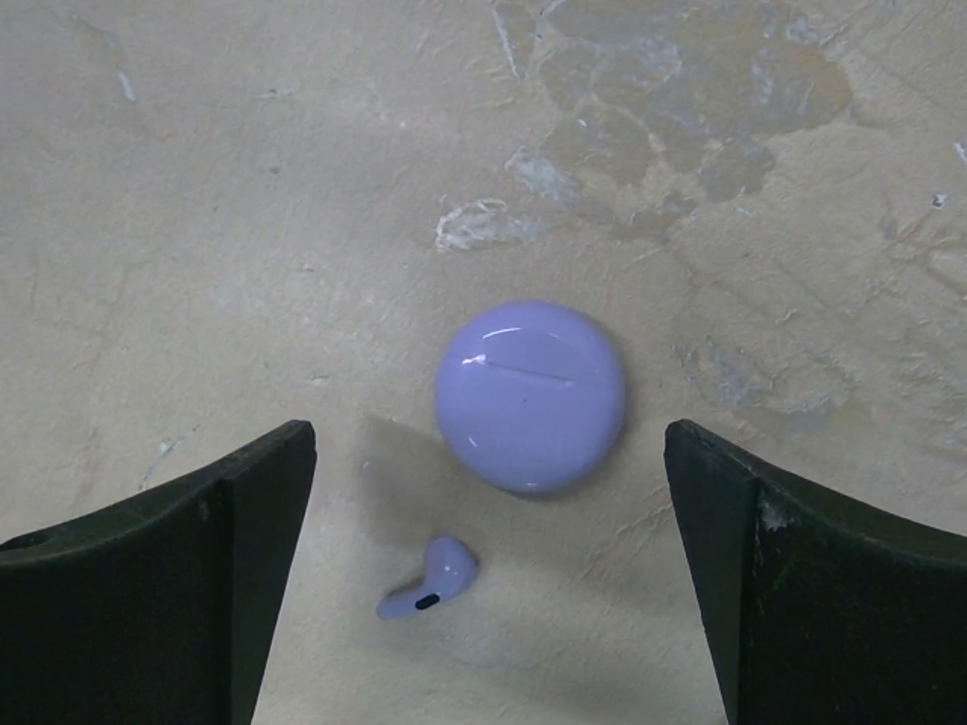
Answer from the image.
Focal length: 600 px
[request] Q: how far are the fingertips from the earbud? Tell me briefly.
[reply] Around 39 millimeters, I'd say.
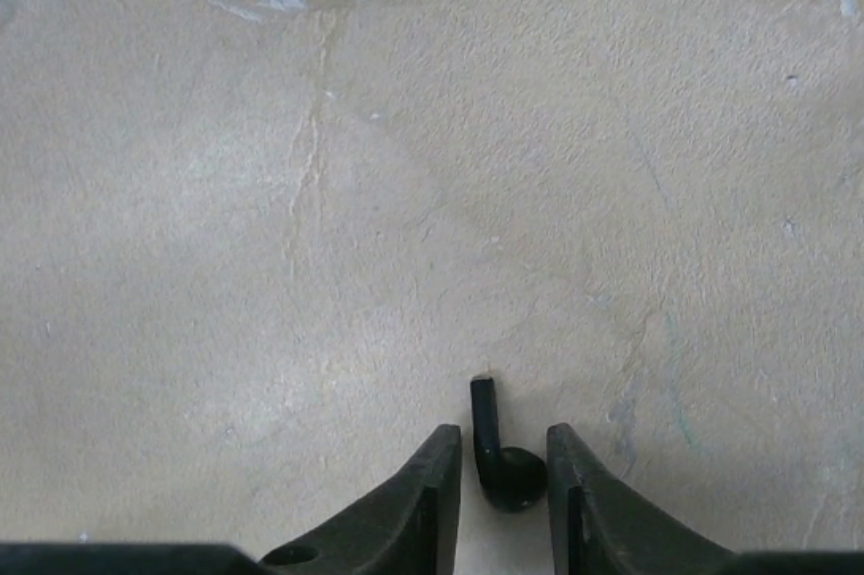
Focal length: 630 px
[request] Q: how far are the fingertips from the black earbud? Tell me briefly.
[reply] Around 9 millimeters, I'd say.
